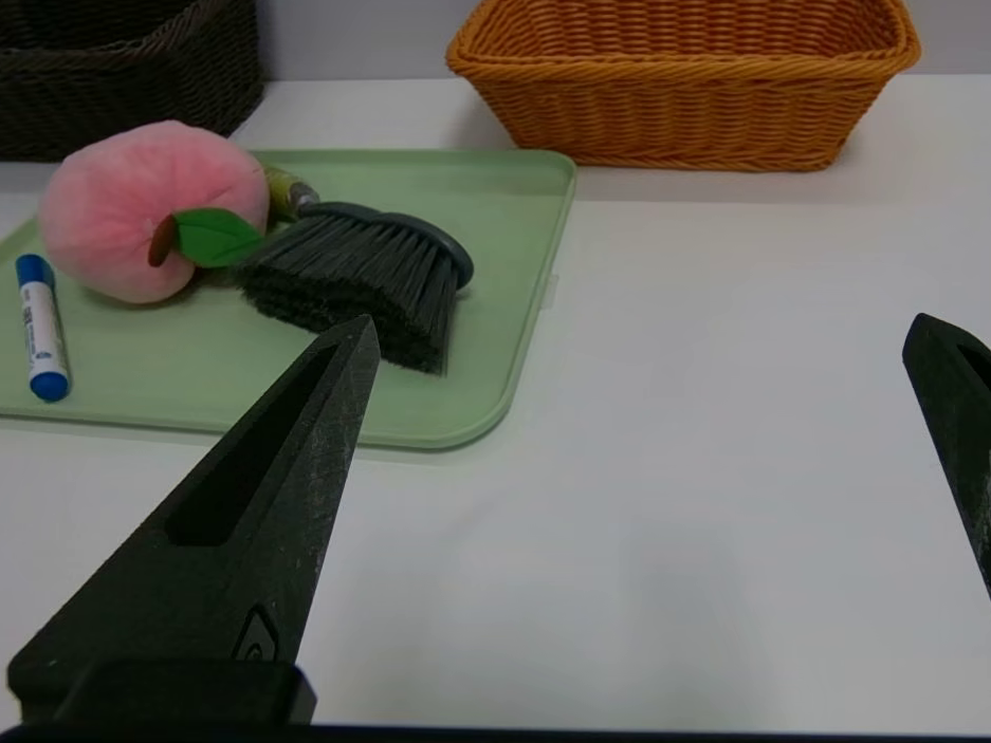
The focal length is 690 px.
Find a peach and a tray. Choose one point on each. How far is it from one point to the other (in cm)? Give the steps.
Peach: pixel (151, 209), depth ≈ 37.7 cm
Tray: pixel (491, 332), depth ≈ 37.3 cm
Difference in the image plane ≈ 20.1 cm
Depth difference = 37.7 − 37.3 = 0.4 cm
Straight-line distance = √(difference in the image plane² + depth difference²) = √(20.1² + 0.4²) = 20.1 cm
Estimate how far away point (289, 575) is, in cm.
8.3
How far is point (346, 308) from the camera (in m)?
0.348
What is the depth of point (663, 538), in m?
0.280
